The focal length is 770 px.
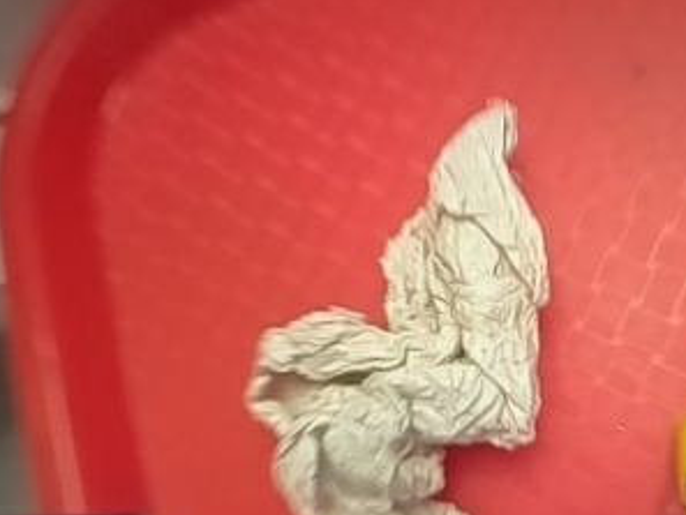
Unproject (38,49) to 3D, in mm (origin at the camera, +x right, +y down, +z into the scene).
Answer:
(-77, -52, 203)

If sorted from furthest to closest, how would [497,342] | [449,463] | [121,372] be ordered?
1. [121,372]
2. [449,463]
3. [497,342]

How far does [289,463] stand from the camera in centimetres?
12.6

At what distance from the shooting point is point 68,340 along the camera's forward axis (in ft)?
0.594

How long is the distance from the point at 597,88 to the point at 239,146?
0.084 meters

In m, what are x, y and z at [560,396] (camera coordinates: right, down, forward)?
(0.042, 0.027, 0.145)

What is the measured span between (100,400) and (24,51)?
109 millimetres

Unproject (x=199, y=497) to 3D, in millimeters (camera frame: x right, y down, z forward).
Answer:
(-32, 52, 169)

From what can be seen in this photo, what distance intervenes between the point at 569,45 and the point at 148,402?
0.124m

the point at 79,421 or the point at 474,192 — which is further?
the point at 79,421

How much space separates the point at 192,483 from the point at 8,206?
0.081 meters

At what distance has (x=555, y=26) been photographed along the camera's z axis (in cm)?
16.5

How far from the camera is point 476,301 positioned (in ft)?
0.419

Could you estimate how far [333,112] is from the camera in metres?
0.180

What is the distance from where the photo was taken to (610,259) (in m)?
0.148

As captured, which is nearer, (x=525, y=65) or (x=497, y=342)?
(x=497, y=342)

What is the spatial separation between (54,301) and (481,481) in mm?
106

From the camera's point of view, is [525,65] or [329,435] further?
[525,65]

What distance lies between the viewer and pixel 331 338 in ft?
0.451

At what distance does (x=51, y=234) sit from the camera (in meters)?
0.190

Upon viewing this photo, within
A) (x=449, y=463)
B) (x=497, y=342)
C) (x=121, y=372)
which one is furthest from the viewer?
(x=121, y=372)

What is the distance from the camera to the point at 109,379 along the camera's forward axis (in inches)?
7.15

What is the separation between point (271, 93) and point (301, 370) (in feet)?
0.249
